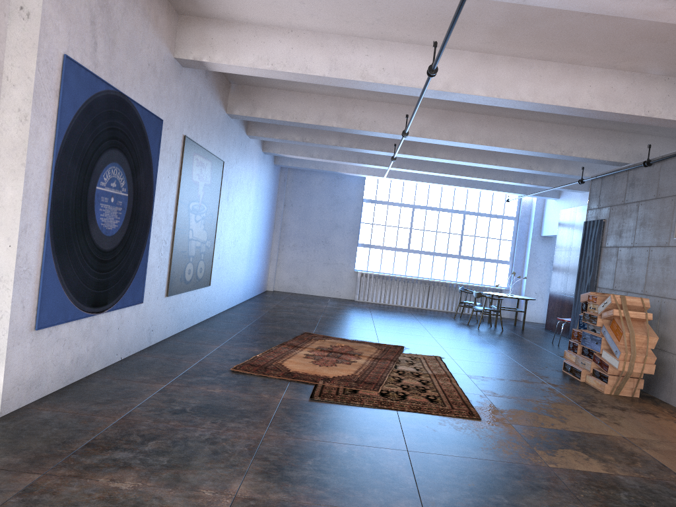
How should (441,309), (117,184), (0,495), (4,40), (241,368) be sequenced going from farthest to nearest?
(441,309)
(241,368)
(117,184)
(4,40)
(0,495)

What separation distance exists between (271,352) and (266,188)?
7.79 m

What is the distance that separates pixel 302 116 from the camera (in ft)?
31.8

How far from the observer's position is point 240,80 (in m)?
9.40

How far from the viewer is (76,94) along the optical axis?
184 inches

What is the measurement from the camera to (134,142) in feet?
19.5

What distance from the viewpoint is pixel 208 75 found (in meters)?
8.39

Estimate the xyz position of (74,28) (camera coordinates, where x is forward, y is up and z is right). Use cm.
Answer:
(455, 185, -224)

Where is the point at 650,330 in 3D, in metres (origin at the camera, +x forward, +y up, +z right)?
(7.64, -0.84, 3.76)

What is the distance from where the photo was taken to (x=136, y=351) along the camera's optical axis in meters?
6.77

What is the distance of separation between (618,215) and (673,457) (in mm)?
5269

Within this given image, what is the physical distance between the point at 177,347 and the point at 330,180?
10.5 meters

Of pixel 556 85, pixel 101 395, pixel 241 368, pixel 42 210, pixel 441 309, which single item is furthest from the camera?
pixel 441 309

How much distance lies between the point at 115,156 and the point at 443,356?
221 inches

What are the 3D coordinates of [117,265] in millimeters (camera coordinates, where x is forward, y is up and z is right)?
(5908, 6, -2477)

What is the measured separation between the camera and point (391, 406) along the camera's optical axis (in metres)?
5.71

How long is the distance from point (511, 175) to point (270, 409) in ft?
33.0

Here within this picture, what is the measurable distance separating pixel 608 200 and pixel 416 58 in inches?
194

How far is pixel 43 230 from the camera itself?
444 centimetres

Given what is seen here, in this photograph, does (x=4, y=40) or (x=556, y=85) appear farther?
(x=556, y=85)

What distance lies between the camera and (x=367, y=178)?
17229mm

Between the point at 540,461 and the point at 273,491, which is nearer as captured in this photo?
the point at 273,491

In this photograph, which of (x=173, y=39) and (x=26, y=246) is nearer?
(x=26, y=246)
